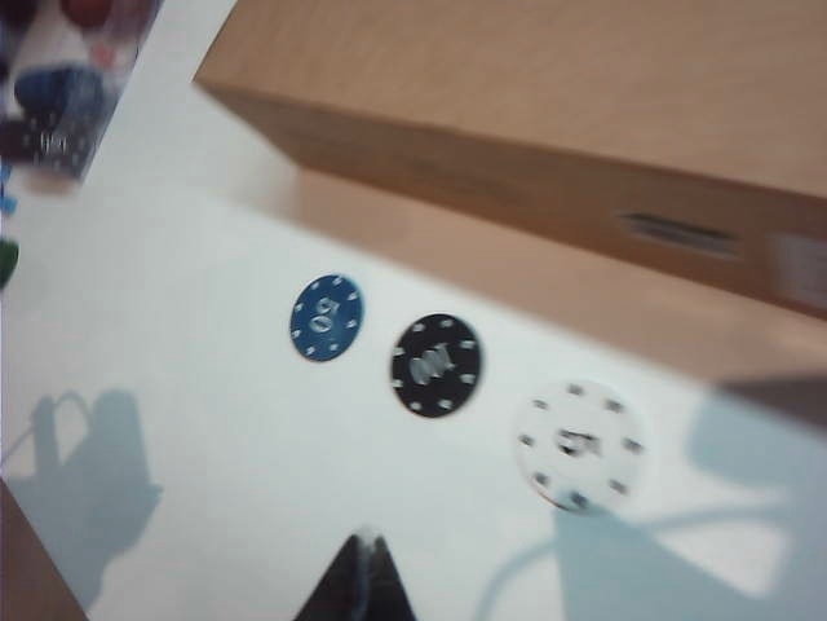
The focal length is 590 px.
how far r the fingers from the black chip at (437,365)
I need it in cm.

12.3 centimeters

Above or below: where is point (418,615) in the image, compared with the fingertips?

below

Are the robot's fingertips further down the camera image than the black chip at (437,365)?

yes

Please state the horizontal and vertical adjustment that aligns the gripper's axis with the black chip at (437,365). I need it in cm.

right 1.3 centimeters and down 5.0 centimeters

